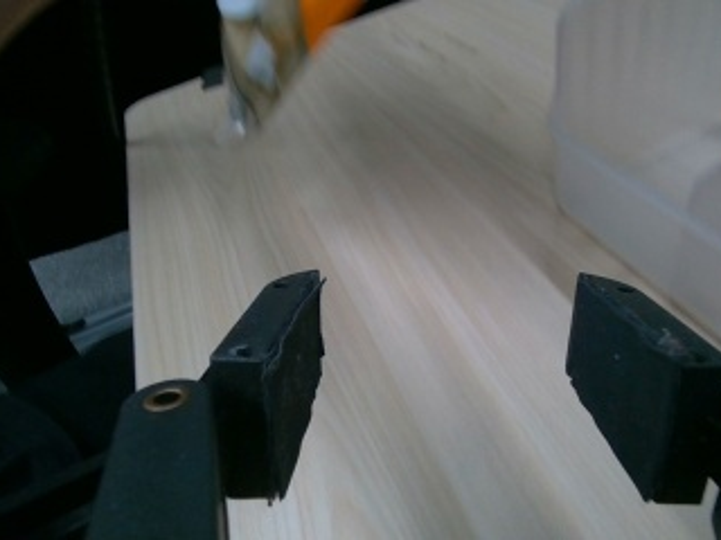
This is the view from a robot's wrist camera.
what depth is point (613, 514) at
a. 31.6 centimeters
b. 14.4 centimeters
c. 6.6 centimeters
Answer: b
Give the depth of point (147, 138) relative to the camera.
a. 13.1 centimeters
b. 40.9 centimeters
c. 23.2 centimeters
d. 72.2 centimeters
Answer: b
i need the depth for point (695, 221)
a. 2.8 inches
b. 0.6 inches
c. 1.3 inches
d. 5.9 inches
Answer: d
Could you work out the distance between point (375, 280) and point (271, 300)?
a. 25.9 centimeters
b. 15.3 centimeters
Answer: b
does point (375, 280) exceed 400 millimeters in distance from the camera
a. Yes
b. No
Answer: b
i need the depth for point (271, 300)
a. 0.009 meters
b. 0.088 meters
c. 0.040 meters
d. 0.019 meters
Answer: b
